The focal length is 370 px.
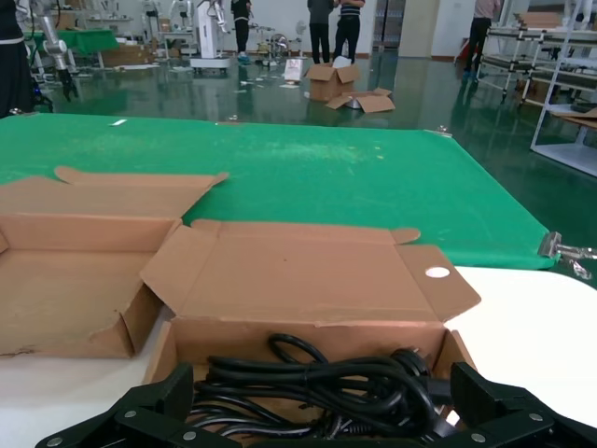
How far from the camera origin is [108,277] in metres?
0.431

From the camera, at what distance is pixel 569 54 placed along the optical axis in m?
3.146

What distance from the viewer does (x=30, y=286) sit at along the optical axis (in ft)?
1.356

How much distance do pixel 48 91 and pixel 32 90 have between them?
1703 mm

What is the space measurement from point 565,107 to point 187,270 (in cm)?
319.9

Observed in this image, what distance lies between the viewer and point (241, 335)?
12.52 inches

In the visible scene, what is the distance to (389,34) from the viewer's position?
19.971ft

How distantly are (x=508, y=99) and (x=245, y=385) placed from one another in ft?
15.806

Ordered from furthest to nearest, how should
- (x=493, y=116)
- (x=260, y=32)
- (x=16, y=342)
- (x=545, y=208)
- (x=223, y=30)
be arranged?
(x=260, y=32)
(x=223, y=30)
(x=493, y=116)
(x=545, y=208)
(x=16, y=342)

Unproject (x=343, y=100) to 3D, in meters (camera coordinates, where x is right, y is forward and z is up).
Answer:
(0.428, 3.596, 1.235)

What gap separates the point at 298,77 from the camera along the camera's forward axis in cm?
478.6

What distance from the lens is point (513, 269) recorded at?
47.4 centimetres

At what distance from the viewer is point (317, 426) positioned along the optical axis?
10.44 inches

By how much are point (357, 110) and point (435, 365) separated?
3521mm

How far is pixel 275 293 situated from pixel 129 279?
19.4cm

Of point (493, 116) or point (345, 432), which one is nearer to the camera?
point (345, 432)

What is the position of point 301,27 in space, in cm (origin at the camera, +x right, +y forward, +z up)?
(2.4, 585.1, 319.2)

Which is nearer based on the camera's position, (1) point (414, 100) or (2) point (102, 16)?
(1) point (414, 100)

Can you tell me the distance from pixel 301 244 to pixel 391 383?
9.41 inches

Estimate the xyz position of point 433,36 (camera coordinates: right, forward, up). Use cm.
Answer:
(213.4, 581.2, 302.9)

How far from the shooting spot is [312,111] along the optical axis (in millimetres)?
3558

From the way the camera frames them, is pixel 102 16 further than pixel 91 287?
Yes

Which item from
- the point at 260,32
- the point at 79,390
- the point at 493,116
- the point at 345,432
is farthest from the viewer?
the point at 260,32
